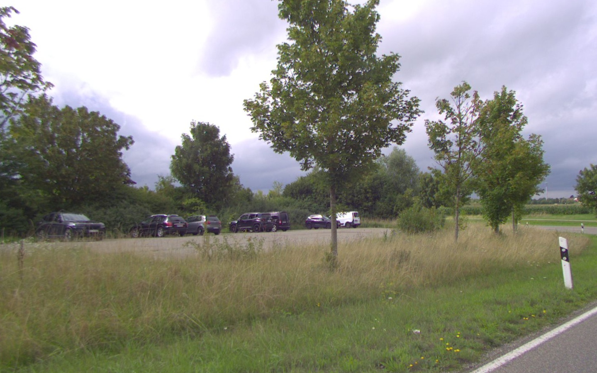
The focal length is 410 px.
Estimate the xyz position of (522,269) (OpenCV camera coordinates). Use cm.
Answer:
(628, 224, 1134)

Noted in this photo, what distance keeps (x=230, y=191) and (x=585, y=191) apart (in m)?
50.6

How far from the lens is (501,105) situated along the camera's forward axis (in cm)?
2056

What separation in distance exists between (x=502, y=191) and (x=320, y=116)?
14735 mm

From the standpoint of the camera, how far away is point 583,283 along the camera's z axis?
8.04 meters

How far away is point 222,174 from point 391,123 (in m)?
34.0

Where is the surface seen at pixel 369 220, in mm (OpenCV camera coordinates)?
(8455, 3870, 48828)

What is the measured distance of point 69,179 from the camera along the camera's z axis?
2904 centimetres

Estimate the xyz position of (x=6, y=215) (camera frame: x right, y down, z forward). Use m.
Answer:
(-17.49, 1.68, 24.95)

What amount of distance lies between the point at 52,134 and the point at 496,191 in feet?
93.4

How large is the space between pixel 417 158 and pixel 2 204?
51.4 m

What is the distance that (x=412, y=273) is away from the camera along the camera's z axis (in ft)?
30.4

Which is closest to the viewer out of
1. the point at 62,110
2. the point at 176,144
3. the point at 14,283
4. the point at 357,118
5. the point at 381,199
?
the point at 14,283

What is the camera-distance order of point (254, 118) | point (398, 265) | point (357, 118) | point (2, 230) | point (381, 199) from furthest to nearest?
point (381, 199) > point (2, 230) > point (254, 118) > point (398, 265) > point (357, 118)

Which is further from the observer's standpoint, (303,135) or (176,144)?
(176,144)

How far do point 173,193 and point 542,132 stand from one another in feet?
108

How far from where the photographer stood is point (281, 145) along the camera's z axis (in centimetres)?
1035

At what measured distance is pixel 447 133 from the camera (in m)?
16.6

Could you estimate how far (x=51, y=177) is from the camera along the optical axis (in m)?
29.4

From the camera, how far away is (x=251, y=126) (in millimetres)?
10182

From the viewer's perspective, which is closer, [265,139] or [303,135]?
[303,135]

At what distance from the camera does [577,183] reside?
203 feet

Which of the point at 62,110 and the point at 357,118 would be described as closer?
the point at 357,118
